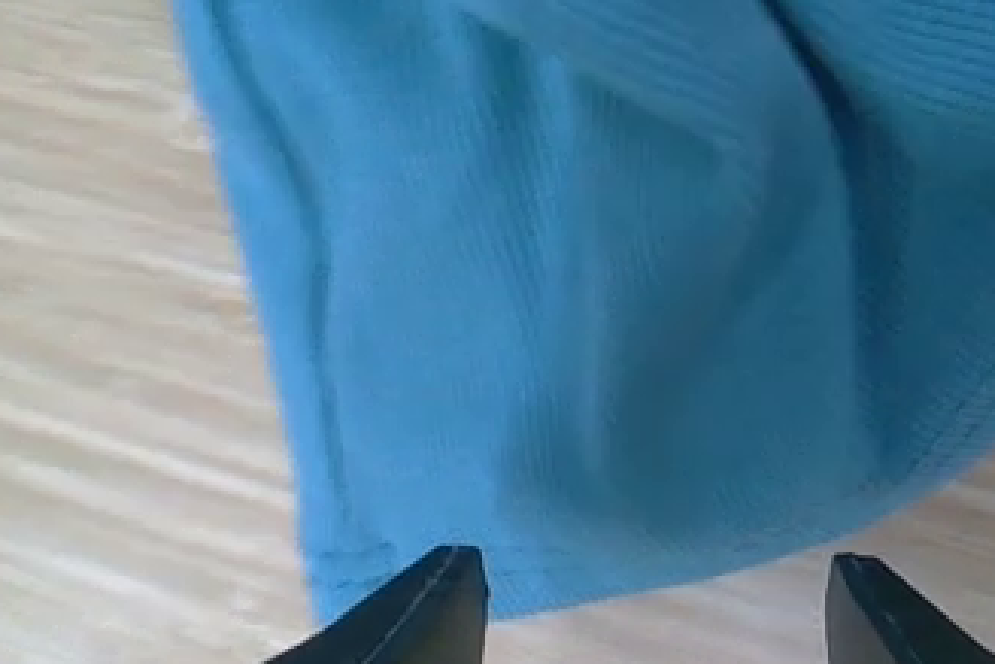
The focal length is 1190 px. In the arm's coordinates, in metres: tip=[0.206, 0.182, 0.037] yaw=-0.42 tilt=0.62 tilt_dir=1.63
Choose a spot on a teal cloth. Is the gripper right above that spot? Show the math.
Teal cloth: pixel (674, 80)
Going straight down, the gripper lands at: (683, 526)
Error right in the image ~ 0.004 m
Error up in the image ~ 0.060 m
Image right, in the arm's axes = (cos(yaw), sin(yaw)) = (cos(-0.42), sin(-0.42)) = (0.913, -0.408)
Image up, in the arm's axes = (-sin(yaw), cos(yaw)) = (0.408, 0.913)
Move = error right * image right + error up * image up = 0.004 * (0.913, -0.408) + 0.060 * (0.408, 0.913) = (0.028, 0.053) m
New position = tip + move = (0.206, 0.182) + (0.028, 0.053) = (0.234, 0.235) m
Distance to move = sqrt(0.028**2 + 0.053**2) = 0.060 m
Lined up (within 0.02 m)? 0.060 >= 0.02, so no
